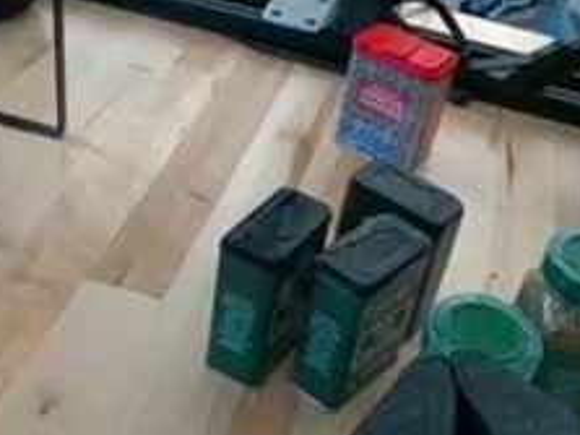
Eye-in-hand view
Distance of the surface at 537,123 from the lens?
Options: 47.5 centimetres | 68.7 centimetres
68.7 centimetres
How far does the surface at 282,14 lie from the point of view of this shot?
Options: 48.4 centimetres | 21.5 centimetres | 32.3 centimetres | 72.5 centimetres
72.5 centimetres
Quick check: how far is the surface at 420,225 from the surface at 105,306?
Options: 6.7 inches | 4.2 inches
6.7 inches
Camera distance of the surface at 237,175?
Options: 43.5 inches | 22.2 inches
22.2 inches
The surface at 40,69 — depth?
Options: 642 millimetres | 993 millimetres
642 millimetres
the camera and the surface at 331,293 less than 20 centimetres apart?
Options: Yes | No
No
